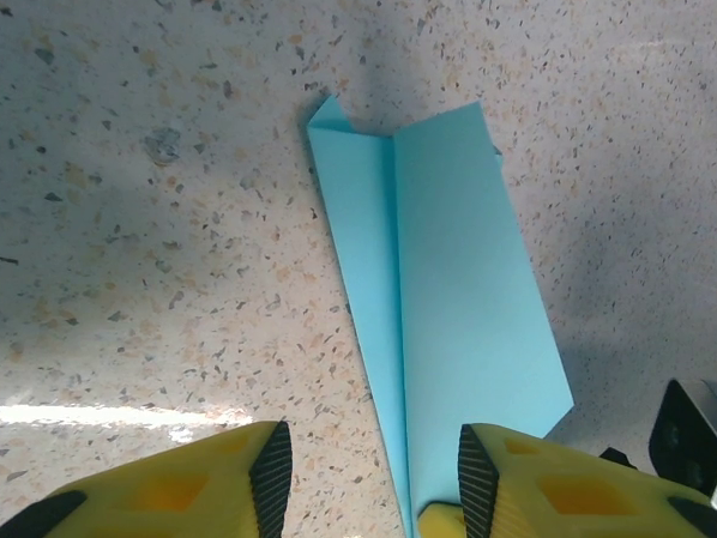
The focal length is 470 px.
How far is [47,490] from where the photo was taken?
0.367ft

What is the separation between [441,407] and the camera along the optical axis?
0.531ft

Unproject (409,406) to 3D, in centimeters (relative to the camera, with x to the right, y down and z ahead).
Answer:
(1.9, 5.1, 17.2)

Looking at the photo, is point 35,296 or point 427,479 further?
point 427,479

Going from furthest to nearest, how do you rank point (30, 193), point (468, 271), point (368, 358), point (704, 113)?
point (704, 113), point (368, 358), point (468, 271), point (30, 193)

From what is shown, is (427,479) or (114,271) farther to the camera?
(427,479)

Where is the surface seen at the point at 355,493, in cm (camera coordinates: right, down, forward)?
(-0.1, 8.7, 18.0)

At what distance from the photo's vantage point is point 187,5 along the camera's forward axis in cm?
10.0

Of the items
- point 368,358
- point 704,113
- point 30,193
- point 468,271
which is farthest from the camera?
point 704,113

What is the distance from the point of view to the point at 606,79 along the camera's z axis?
0.20 meters

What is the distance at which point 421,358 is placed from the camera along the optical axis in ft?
0.52

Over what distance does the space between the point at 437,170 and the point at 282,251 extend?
49 mm

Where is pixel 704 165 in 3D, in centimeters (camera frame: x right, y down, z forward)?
(21.6, -6.4, 28.5)

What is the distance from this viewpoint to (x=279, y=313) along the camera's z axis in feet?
0.45

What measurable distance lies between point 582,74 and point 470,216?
0.10 meters

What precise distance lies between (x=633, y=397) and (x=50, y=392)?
0.36 m

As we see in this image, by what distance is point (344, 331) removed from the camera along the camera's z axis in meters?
0.15

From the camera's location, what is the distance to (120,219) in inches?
4.11

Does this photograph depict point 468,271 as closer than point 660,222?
Yes

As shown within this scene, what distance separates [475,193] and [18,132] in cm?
10.6

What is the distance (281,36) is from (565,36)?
117 millimetres

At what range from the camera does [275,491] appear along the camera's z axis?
8.3 cm

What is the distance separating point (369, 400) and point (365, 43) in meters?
0.12
